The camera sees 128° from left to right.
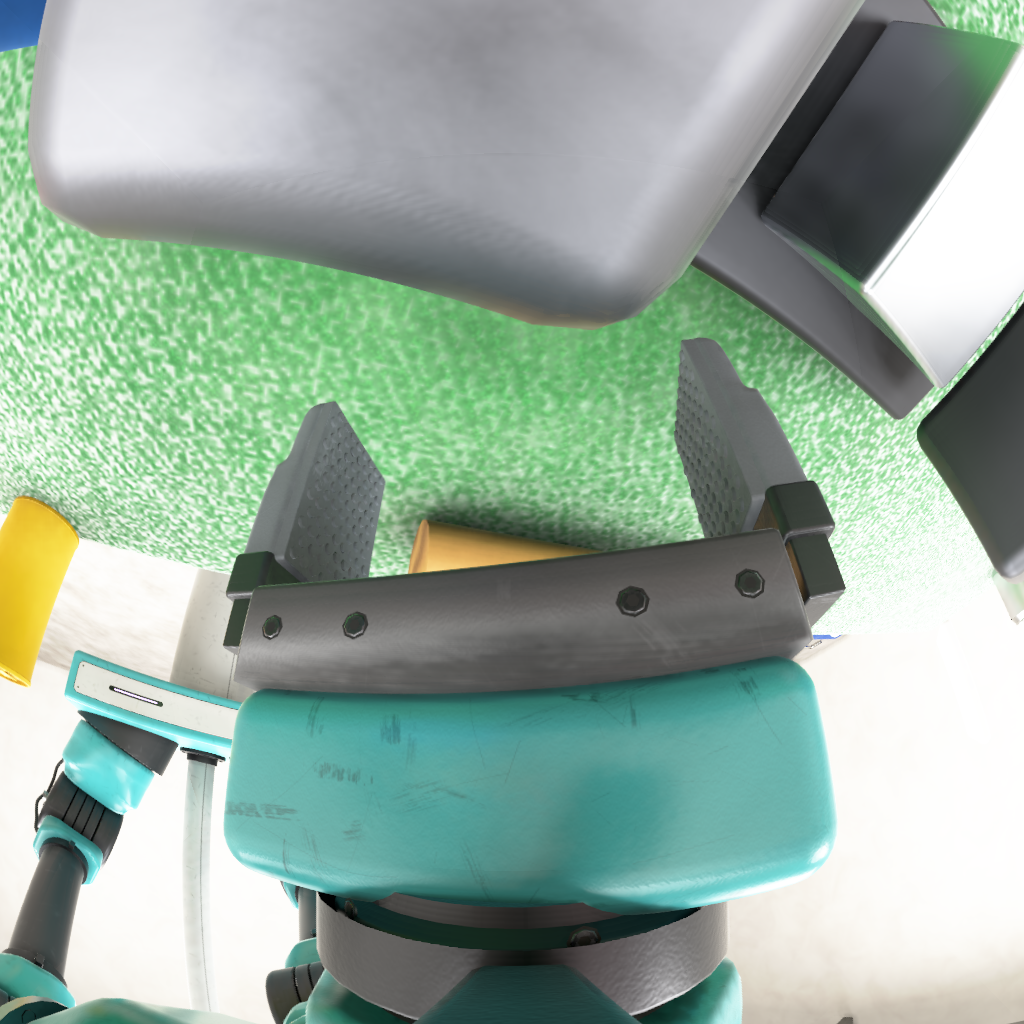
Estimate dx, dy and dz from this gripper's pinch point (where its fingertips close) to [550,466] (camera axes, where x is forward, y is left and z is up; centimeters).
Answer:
(9.8, -1.9, -0.5)

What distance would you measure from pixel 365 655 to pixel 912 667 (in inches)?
172.13

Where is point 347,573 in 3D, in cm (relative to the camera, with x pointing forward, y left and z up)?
(11.7, 4.4, -1.7)

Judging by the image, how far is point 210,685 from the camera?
1.991 feet

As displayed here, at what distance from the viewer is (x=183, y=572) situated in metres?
1.62

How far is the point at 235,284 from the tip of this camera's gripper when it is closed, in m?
0.12

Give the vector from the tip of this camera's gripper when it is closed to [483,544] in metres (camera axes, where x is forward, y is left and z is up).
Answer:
(0.107, 0.015, -0.044)

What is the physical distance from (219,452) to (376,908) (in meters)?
0.22

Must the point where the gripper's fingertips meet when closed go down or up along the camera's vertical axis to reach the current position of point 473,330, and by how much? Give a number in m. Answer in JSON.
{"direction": "up", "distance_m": 0.041}

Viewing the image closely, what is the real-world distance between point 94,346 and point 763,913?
18.994 feet

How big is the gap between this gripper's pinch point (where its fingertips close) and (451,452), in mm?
90

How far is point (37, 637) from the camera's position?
179 millimetres

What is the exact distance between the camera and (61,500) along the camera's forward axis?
0.666 feet

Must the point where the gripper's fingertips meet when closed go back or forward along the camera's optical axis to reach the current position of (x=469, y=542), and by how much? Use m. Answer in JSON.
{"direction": "forward", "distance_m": 0.104}

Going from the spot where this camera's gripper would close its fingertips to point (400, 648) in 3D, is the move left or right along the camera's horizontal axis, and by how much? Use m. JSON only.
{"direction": "left", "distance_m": 0.017}

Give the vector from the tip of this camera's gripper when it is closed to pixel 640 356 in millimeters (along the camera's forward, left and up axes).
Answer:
(49, -53, 37)

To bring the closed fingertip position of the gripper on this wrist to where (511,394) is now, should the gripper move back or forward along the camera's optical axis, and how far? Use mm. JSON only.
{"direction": "forward", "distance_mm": 61}

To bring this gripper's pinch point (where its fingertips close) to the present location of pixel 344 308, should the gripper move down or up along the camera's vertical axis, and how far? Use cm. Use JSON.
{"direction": "up", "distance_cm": 4.8}

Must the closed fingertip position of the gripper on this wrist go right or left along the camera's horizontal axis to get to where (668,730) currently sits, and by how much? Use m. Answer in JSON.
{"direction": "right", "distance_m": 0.019}

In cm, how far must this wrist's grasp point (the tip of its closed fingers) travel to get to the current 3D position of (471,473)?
10.0
